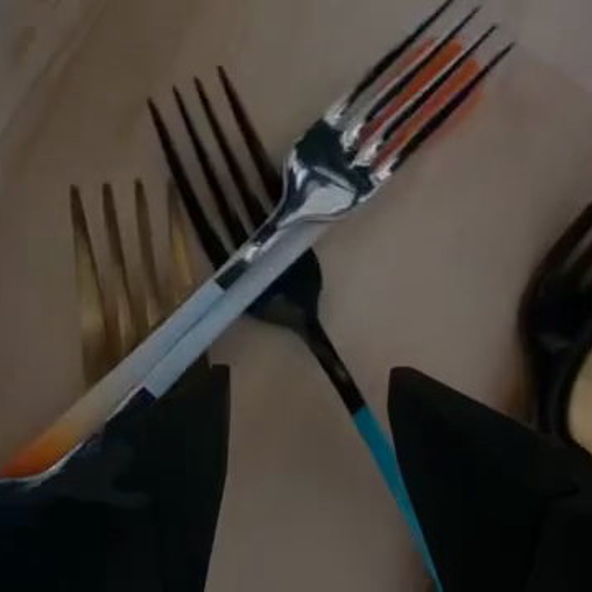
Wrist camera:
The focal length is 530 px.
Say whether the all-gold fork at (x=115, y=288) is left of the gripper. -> yes
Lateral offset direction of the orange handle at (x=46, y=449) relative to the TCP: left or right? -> left
